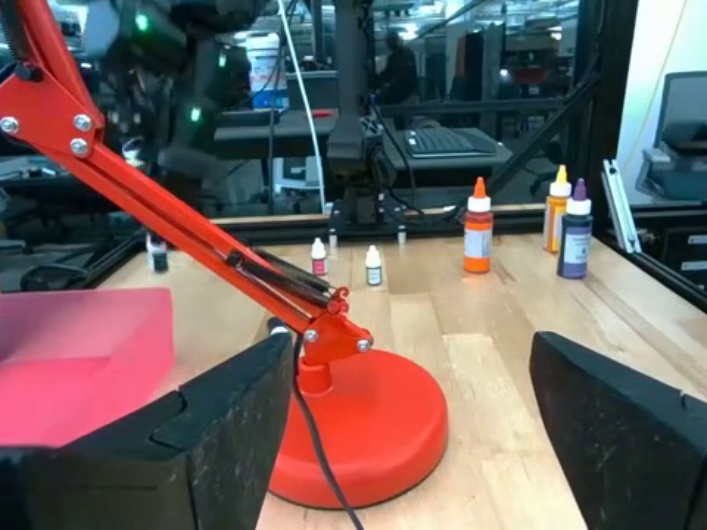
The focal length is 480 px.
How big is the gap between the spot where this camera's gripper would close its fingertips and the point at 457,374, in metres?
0.318

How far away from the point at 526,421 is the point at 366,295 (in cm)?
26.5

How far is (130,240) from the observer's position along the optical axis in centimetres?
75.9

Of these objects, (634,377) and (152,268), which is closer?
(634,377)

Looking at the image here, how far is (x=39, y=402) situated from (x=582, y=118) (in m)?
0.770

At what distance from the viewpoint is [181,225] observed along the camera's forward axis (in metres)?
0.298

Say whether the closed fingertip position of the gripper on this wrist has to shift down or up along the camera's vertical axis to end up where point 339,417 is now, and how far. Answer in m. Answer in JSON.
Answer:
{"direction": "down", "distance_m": 0.082}

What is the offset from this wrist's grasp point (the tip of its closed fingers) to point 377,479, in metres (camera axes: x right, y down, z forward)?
(0.000, 0.107, 0.171)

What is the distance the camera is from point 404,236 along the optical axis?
0.760 metres

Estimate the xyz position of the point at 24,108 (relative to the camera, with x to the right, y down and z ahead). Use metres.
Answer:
(-0.172, -0.082, 0.256)

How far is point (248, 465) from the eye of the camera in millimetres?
79

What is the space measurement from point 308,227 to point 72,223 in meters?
3.108

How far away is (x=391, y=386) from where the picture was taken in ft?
1.141

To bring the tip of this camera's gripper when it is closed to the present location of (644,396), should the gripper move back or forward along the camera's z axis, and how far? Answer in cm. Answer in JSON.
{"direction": "back", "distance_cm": 3.9}

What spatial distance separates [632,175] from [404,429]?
3473 millimetres

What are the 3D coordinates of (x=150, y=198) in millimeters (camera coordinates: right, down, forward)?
(-118, -39, 285)

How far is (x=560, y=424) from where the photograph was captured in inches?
3.53

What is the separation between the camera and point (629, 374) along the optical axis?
7.8 centimetres

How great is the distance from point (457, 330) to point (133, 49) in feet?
1.195

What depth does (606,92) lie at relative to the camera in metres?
0.683

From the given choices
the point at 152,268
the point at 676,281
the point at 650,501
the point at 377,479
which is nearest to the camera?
the point at 650,501

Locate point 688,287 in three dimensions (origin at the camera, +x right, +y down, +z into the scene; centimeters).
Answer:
(39.7, 2.7, 54.2)

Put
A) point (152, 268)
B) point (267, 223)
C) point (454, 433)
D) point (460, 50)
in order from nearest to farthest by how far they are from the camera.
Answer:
point (454, 433)
point (152, 268)
point (267, 223)
point (460, 50)

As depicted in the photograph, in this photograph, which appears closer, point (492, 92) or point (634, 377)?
point (634, 377)

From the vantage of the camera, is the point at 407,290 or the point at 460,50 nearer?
the point at 407,290

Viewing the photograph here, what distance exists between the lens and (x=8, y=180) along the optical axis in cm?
212.9

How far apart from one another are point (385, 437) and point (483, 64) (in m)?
3.324
